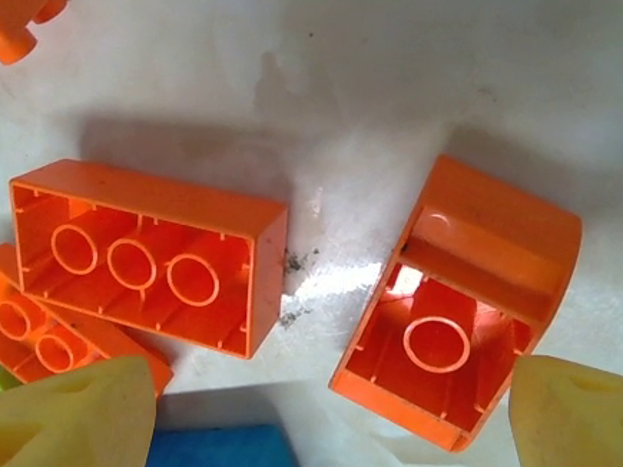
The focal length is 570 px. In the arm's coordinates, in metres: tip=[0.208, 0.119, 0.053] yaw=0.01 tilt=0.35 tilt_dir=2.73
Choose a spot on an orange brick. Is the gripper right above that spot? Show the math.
Orange brick: pixel (476, 275)
Going straight down, the gripper lands at: (368, 310)
Error right in the picture ~ 0.020 m
Error up in the picture ~ 0.010 m
Picture right, in the arm's axes = (cos(yaw), sin(yaw)) = (cos(0.01), sin(0.01)) = (1.000, 0.010)
Picture up, in the arm's axes = (-sin(yaw), cos(yaw)) = (-0.010, 1.000)
Move = error right * picture right + error up * picture up = 0.020 * (1.000, 0.010) + 0.010 * (-0.010, 1.000) = (0.020, 0.010) m
Goal = tip + move = (0.208, 0.119) + (0.020, 0.010) = (0.228, 0.129) m
Distance to move = sqrt(0.020**2 + 0.010**2) = 0.022 m
Lined up (within 0.02 m)? 0.022 >= 0.02, so no
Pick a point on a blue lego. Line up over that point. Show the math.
Blue lego: pixel (244, 466)
Going straight down, the gripper lands at: (368, 310)
Error right in the picture ~ -0.033 m
Error up in the picture ~ -0.055 m
Picture right, in the arm's axes = (cos(yaw), sin(yaw)) = (cos(0.01), sin(0.01)) = (1.000, 0.010)
Picture up, in the arm's axes = (-sin(yaw), cos(yaw)) = (-0.010, 1.000)
Move = error right * picture right + error up * picture up = -0.033 * (1.000, 0.010) + (-0.055) * (-0.010, 1.000) = (-0.032, -0.055) m
Goal = tip + move = (0.208, 0.119) + (-0.032, -0.055) = (0.176, 0.064) m
Distance to move = sqrt((-0.032)**2 + (-0.055)**2) = 0.064 m
Lined up before the move (within 0.02 m)? 0.064 >= 0.02, so no
